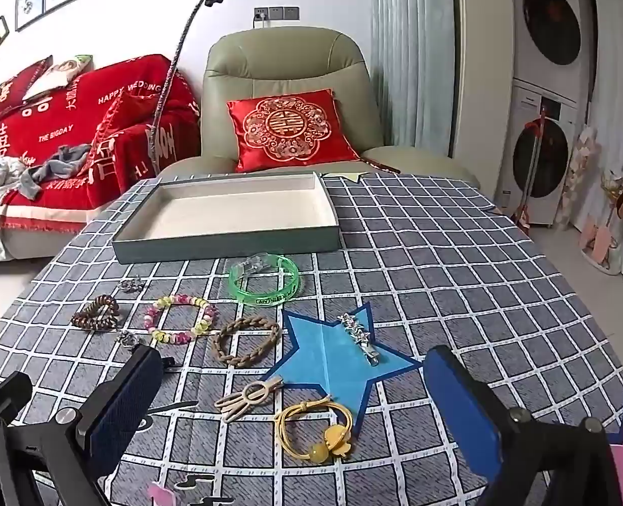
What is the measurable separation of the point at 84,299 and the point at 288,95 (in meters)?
1.08

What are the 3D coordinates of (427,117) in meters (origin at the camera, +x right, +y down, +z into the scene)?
(0.455, -0.522, 1.061)

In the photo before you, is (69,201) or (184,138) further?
(184,138)

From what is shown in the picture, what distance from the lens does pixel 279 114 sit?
1.04 metres

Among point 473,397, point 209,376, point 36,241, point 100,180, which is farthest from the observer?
point 36,241

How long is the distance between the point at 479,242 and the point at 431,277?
13.6cm

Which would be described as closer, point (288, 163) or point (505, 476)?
point (505, 476)

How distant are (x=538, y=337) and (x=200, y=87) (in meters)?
1.91

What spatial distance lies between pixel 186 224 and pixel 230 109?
0.86 meters

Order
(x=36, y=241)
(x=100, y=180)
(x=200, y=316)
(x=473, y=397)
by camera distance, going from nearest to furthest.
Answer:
1. (x=473, y=397)
2. (x=200, y=316)
3. (x=100, y=180)
4. (x=36, y=241)

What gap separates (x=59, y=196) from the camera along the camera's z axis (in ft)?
3.08

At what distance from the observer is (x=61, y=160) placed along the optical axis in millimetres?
1015

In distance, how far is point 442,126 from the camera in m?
1.06

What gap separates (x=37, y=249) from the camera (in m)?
1.04

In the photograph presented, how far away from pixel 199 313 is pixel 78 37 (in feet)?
7.43

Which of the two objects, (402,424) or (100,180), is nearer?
(402,424)

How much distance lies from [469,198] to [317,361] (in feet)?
1.54

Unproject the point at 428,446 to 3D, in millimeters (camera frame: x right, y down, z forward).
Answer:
(84, 134, 175)

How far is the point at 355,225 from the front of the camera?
0.44m

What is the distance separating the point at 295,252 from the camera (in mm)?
376

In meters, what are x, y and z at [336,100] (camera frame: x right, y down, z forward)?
(0.112, -0.640, 1.186)

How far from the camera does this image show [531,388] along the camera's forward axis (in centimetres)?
20.5

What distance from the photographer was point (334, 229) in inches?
14.37
